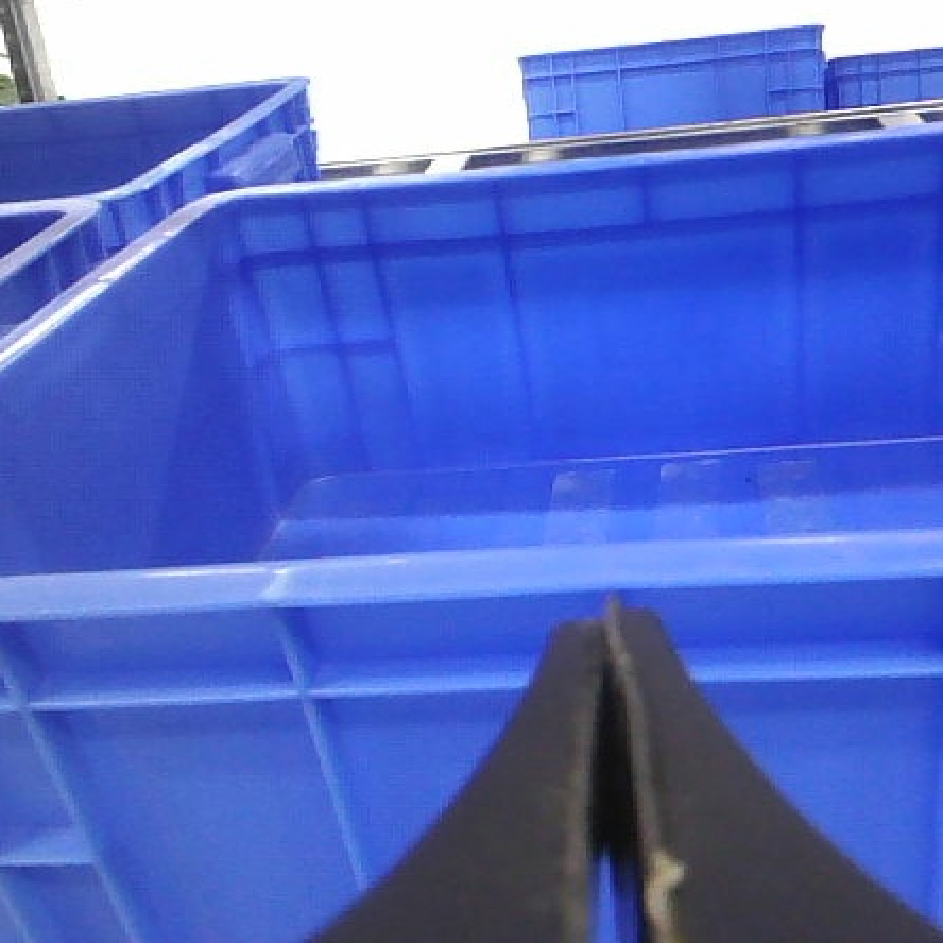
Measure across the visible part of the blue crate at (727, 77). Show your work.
Actual size ≈ 39.6 cm
Opposite edges: (524, 99), (822, 67)
Size in the image = sqrt((822 - 524)^2 + (99 - 67)^2) = 300 px
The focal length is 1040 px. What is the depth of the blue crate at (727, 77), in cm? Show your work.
Depth = focal length * actual size / size in the image = 1040 * 39.6 / 300 = 137.3 cm
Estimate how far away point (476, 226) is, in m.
0.488
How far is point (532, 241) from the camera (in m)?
0.489
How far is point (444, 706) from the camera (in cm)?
22.3
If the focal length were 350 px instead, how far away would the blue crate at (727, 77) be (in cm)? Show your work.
Depth = focal length * actual size / size in the image = 350 * 39.6 / 300 = 46.2 cm
